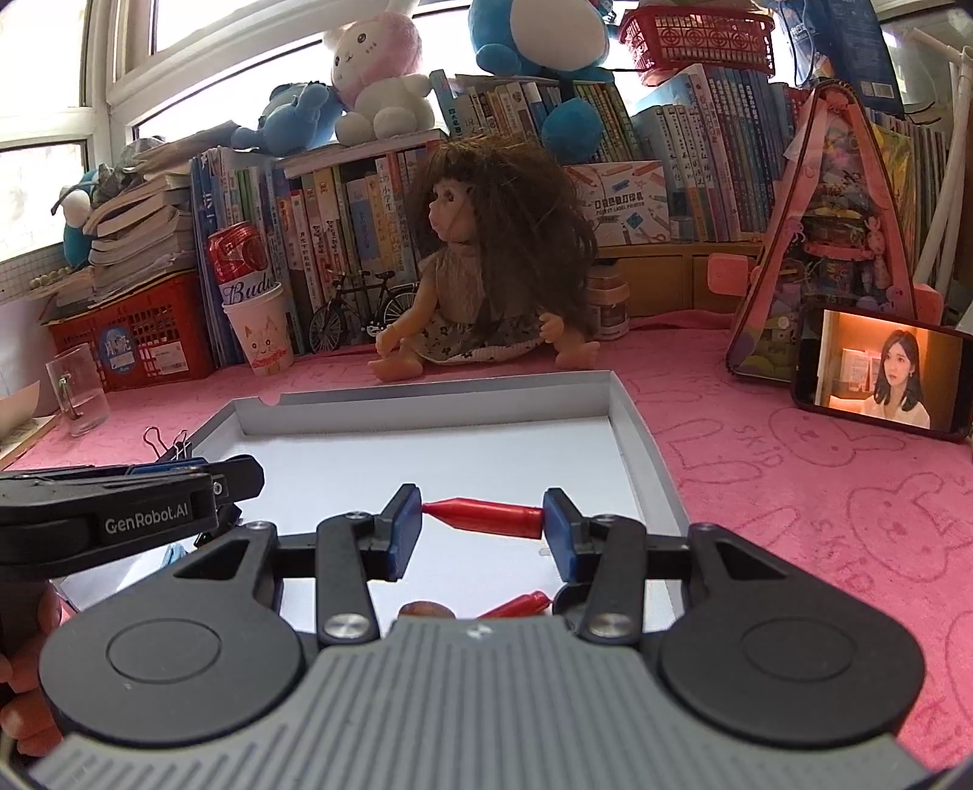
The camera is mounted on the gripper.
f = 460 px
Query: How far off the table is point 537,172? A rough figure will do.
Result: Point 537,172 is 17 cm above the table.
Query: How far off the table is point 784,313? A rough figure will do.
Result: Measured up from the table, point 784,313 is at 6 cm.
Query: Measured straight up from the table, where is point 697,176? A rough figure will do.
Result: Point 697,176 is 17 cm above the table.
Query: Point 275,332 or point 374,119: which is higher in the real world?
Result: Of point 275,332 and point 374,119, point 374,119 is higher.
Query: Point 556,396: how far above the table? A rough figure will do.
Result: Relative to the table, the height of point 556,396 is 2 cm.
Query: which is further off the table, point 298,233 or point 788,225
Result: The one that's higher is point 298,233.
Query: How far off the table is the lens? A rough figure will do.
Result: The camera is 16 cm above the table.
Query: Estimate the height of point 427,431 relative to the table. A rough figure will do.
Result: Point 427,431 is 0 cm above the table.
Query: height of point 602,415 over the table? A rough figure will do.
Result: Measured up from the table, point 602,415 is at 0 cm.
